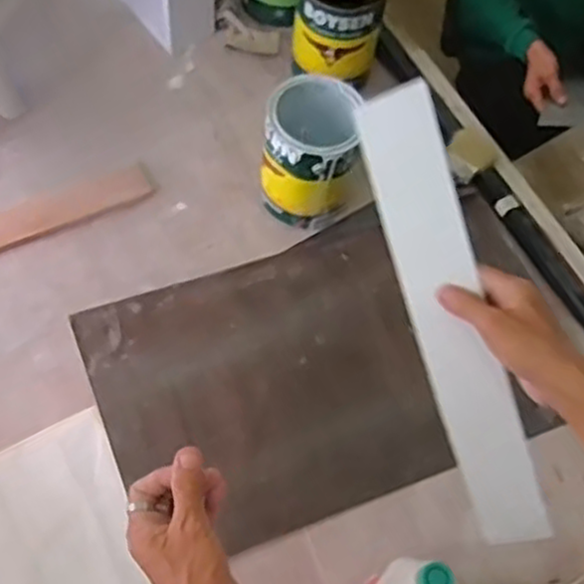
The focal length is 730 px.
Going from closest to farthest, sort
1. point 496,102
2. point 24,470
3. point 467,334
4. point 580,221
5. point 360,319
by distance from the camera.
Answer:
point 467,334
point 24,470
point 360,319
point 580,221
point 496,102

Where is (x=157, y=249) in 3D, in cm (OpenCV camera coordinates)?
(-22.8, -6.7, 125.1)

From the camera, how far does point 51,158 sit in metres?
1.44

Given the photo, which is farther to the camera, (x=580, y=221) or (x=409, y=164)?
(x=580, y=221)

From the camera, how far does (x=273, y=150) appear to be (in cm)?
122.1

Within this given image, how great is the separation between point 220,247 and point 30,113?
1.572 ft

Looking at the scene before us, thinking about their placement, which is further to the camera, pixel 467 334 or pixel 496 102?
pixel 496 102

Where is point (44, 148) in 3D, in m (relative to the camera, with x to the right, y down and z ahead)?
(-0.474, -0.266, 1.436)

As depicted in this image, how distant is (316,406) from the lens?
3.778 feet

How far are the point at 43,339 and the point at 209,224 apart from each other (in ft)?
1.15

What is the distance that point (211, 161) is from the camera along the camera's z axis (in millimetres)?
1429

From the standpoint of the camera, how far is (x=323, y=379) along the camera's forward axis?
117.2 centimetres

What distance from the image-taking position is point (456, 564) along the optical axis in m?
1.07

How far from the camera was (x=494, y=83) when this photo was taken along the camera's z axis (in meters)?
1.63

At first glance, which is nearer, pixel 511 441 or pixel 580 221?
pixel 511 441

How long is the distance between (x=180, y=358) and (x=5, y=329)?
0.29m

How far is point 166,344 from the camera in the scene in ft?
3.75

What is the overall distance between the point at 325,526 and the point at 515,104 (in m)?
0.98

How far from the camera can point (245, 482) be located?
1054 mm

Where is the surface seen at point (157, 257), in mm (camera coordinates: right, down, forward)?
(-226, -54, 1240)

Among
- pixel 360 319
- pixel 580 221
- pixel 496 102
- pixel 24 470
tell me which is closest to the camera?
pixel 24 470

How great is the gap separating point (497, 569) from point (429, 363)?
60.3 cm

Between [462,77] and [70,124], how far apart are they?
35.99 inches
